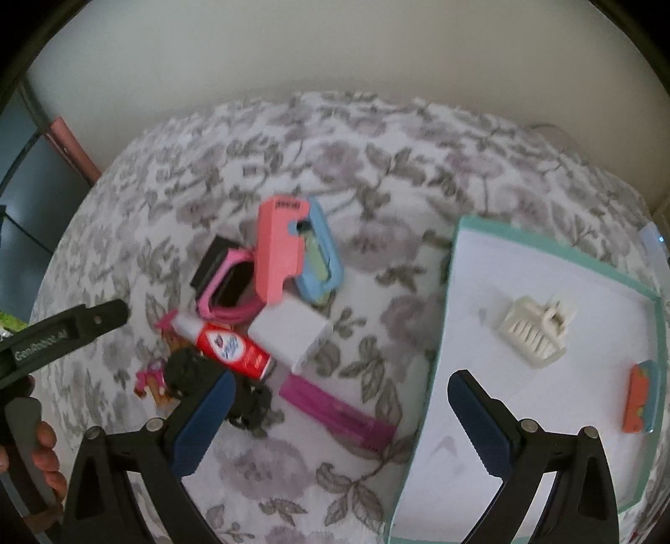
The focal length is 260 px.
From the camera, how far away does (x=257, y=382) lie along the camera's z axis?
160 millimetres

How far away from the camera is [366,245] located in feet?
0.686

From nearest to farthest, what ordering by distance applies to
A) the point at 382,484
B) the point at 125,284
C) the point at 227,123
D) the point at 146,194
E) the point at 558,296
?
the point at 382,484 → the point at 558,296 → the point at 125,284 → the point at 146,194 → the point at 227,123

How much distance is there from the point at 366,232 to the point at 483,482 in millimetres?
220

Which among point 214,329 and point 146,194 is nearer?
point 214,329

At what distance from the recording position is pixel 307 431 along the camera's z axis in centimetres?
16.0

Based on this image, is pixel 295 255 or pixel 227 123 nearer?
pixel 295 255

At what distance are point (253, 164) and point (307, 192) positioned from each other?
10.4 centimetres

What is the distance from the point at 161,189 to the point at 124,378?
0.278 m

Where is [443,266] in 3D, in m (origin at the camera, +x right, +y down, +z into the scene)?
(0.083, -0.022, 0.192)

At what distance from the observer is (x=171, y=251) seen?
0.244 metres

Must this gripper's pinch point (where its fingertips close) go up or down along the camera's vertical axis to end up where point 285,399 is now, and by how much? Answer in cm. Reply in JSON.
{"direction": "down", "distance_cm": 3.6}

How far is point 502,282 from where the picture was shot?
0.579 ft

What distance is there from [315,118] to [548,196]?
32.1 centimetres

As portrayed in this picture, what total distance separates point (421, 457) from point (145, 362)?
0.834ft

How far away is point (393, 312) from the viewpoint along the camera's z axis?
0.606 ft

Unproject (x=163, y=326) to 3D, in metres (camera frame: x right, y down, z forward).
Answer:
(-0.135, 0.024, 0.164)

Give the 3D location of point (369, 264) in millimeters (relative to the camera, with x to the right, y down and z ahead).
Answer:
(23, -24, 202)

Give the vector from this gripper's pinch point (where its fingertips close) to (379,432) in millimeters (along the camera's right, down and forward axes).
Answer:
(24, 51, 18)

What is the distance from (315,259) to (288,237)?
0.089 feet

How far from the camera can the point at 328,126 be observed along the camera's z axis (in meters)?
0.289

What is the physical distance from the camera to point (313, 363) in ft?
0.586

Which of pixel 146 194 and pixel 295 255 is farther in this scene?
pixel 146 194

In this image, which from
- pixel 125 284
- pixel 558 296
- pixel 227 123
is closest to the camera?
pixel 558 296

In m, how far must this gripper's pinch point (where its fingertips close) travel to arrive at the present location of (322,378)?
0.051

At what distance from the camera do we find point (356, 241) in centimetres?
21.2

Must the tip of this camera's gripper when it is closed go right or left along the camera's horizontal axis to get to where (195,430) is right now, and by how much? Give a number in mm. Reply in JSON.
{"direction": "left", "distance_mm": 49}
